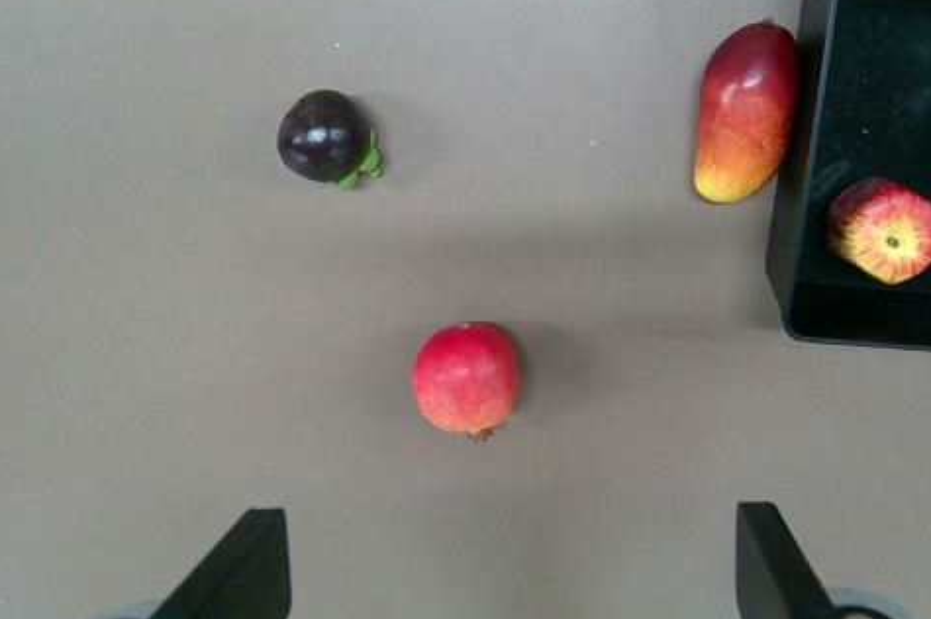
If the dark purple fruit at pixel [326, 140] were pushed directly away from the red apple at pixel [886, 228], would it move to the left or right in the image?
left
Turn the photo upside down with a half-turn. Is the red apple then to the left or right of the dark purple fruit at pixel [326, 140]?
left
